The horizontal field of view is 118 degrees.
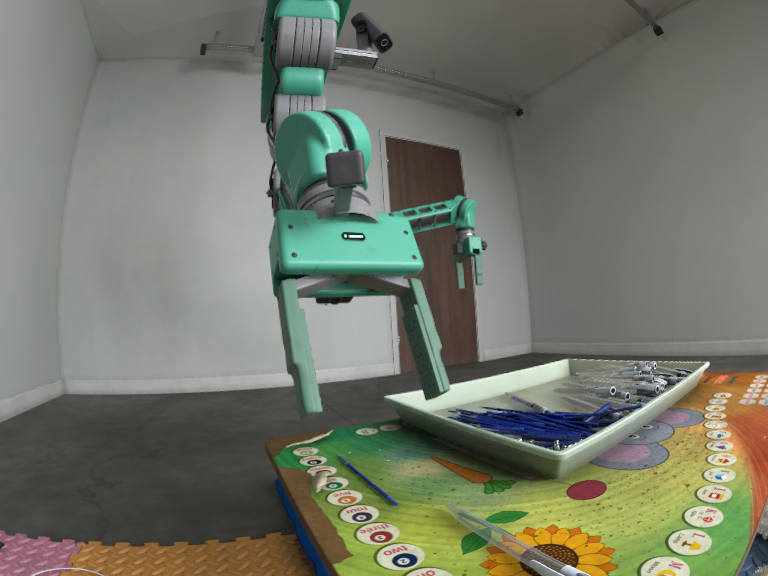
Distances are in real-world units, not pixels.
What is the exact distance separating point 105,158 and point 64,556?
8.657 feet

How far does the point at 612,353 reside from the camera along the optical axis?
2617 millimetres

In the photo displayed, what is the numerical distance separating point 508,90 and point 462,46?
87.8 centimetres

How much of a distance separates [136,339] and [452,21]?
320.9cm

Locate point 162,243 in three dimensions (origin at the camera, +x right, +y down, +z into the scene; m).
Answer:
(-1.517, -0.305, 2.224)

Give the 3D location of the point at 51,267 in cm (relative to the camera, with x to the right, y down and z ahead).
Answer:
(-219.1, -13.5, 175.6)

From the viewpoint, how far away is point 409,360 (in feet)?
9.577

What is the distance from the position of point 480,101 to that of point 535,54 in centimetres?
90.8

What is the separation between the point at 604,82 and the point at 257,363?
360.3 cm

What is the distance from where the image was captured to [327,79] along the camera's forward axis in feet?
9.374

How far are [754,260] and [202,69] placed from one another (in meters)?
4.253

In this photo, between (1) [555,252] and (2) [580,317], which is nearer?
(2) [580,317]

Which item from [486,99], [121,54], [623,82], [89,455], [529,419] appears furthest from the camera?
[486,99]

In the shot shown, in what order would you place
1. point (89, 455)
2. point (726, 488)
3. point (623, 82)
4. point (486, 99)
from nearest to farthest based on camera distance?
point (726, 488) < point (89, 455) < point (623, 82) < point (486, 99)

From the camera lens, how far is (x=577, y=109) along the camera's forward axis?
9.167 feet

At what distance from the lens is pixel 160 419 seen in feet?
4.875

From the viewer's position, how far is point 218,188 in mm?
2420

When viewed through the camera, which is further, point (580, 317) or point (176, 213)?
point (580, 317)

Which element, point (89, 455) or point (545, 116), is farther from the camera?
point (545, 116)

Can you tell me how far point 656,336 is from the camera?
2.258 metres

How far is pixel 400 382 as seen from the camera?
8.097 ft

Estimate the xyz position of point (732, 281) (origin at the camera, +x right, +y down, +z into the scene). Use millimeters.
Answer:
(2302, -43, 1689)

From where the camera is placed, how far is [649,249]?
2309mm
